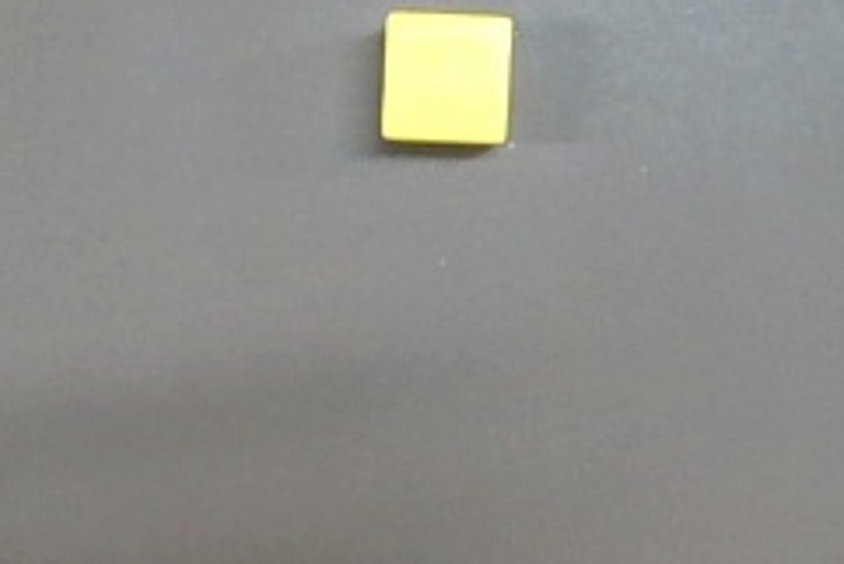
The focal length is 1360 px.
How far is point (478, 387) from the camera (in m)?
0.614
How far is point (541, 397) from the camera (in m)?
0.615
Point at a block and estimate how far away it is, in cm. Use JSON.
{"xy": [450, 82], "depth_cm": 54.3}
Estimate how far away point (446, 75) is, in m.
0.543
